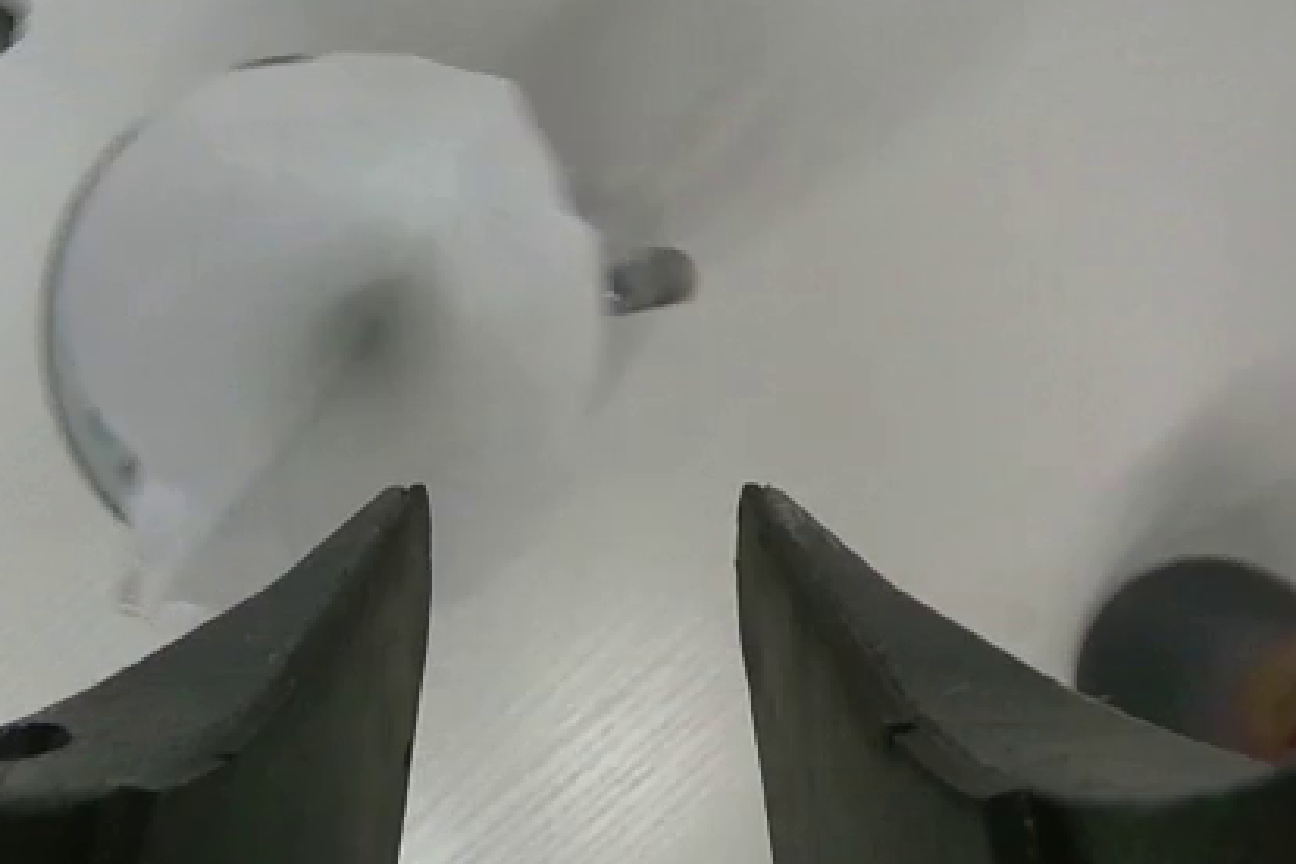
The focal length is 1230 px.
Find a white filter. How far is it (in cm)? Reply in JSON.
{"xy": [330, 286], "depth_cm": 28.6}
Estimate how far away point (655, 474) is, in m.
0.412
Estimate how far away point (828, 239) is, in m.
0.416
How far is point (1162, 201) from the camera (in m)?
0.423
